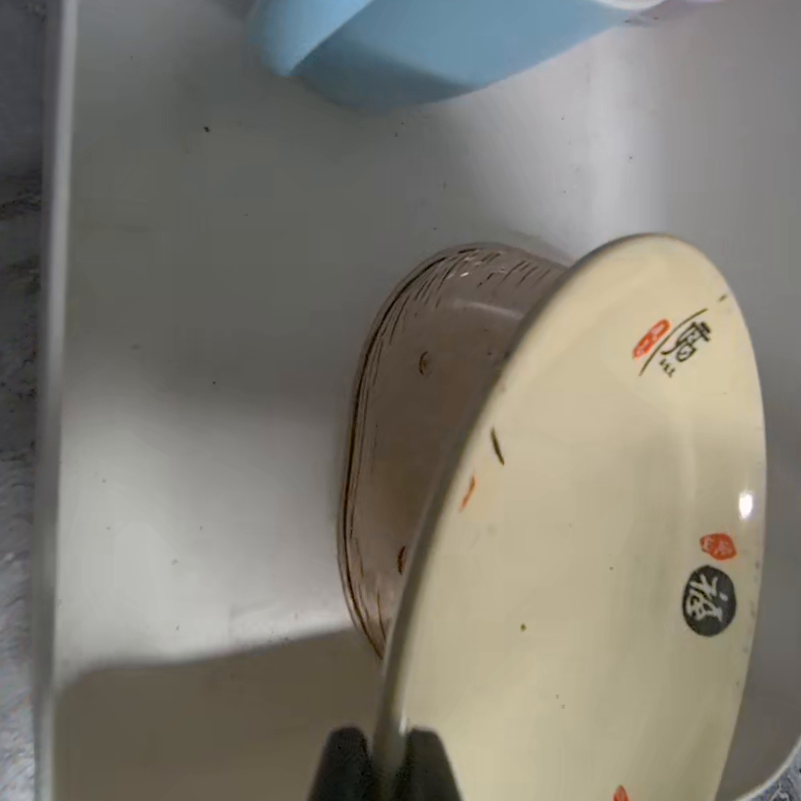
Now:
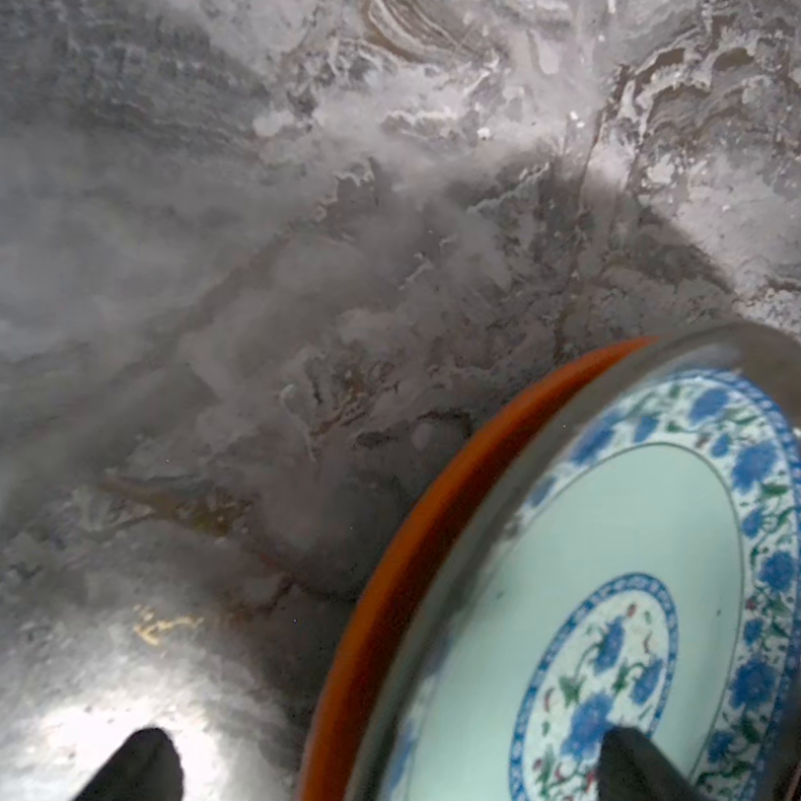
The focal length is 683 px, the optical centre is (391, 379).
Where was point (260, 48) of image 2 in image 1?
out of view
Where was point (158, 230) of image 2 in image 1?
out of view
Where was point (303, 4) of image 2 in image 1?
out of view
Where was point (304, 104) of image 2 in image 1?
out of view
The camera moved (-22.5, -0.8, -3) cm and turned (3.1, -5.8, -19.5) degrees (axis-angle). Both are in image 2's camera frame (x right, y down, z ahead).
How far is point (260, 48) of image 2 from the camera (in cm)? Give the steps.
Same point in image 1: out of view, so can't triangulate
Depth by eye ≈ 11.9 cm
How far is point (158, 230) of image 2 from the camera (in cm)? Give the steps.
Same point in image 1: out of view, so can't triangulate
Depth by eye ≈ 11.5 cm
